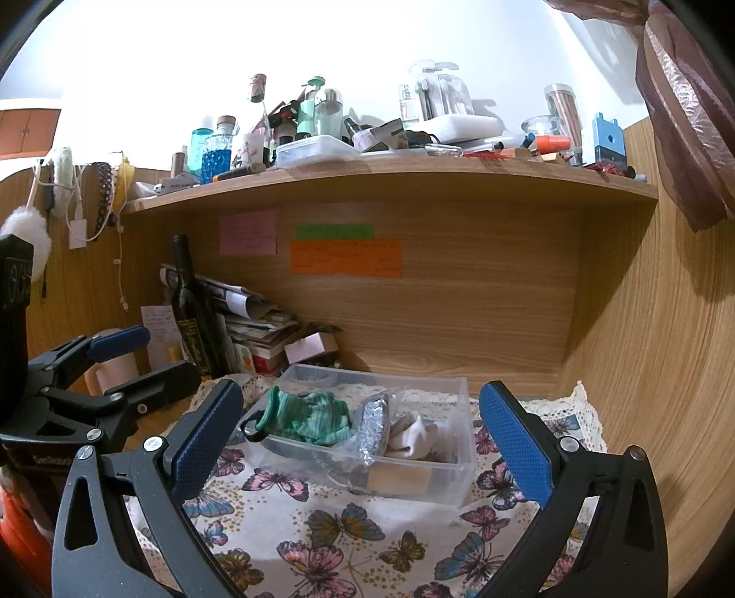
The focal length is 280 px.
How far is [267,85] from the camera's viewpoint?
0.461 metres

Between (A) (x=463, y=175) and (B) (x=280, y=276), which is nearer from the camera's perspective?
(A) (x=463, y=175)

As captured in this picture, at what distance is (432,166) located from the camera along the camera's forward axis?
0.220 meters

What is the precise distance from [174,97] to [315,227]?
67.4cm

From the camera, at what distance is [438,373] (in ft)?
1.616

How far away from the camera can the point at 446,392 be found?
14.43 inches

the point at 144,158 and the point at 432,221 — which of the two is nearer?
the point at 432,221

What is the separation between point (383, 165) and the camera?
23.1 cm

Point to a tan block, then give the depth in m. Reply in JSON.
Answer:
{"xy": [397, 480], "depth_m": 0.242}

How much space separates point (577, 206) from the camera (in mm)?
320

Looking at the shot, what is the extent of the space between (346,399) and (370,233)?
0.907 ft

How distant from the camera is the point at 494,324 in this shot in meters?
0.443

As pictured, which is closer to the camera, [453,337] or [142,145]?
[453,337]

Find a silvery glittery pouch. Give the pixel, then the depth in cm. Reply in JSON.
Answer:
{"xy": [374, 423], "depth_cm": 26.4}

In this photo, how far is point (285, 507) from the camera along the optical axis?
0.240 meters

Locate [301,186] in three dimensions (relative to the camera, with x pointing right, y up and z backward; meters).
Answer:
(-0.068, 0.135, -0.300)

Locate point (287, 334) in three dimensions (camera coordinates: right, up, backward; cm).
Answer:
(-13.0, -5.1, -49.2)

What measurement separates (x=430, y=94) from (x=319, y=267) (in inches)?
13.88

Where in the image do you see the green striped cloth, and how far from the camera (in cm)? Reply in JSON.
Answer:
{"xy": [312, 416], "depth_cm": 30.3}

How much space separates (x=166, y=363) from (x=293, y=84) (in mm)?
620
